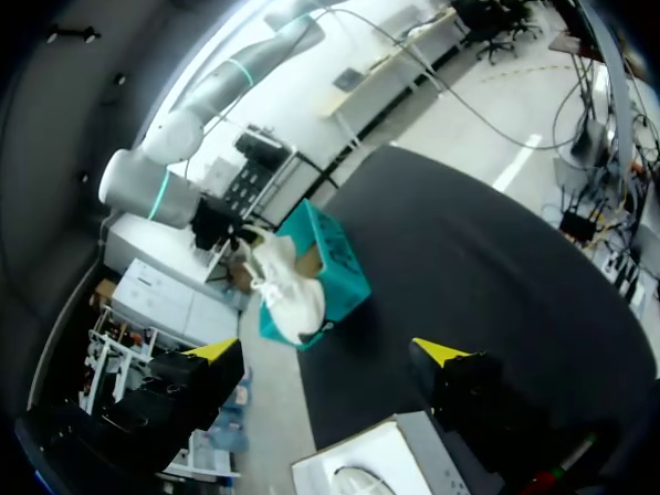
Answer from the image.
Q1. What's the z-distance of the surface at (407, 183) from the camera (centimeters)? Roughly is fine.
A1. 69

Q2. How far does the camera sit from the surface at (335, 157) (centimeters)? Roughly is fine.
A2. 313

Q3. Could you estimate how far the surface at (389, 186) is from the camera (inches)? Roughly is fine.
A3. 29

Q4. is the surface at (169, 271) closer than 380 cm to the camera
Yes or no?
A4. yes

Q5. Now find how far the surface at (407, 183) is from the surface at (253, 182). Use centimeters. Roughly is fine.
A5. 243

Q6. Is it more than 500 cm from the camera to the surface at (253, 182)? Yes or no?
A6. no

